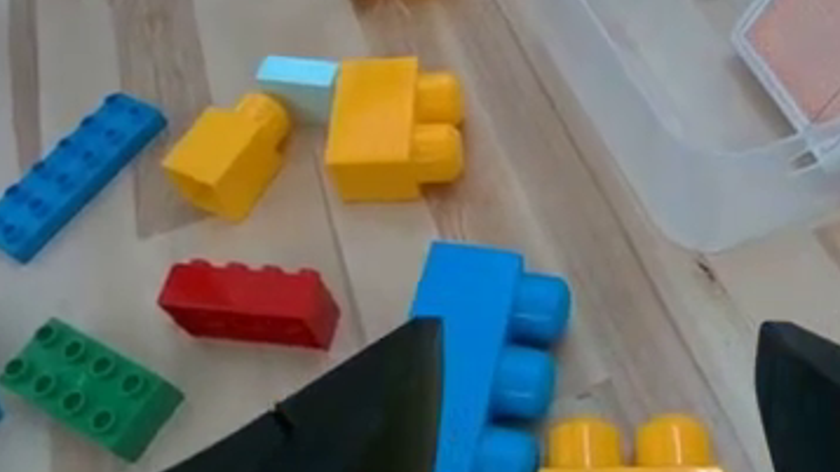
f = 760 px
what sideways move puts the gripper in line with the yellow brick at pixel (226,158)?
148 mm to the left

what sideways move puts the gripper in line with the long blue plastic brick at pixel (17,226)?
248 mm to the left

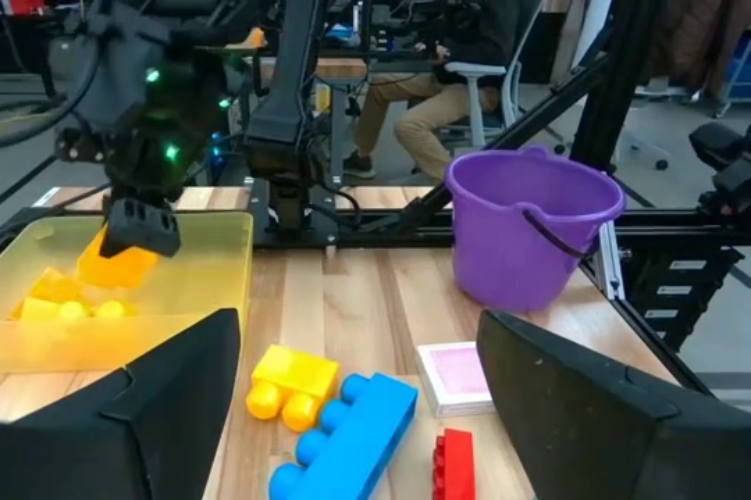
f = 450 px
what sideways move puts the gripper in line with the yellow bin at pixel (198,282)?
156 mm to the left

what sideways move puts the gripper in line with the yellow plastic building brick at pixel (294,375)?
34 mm to the left

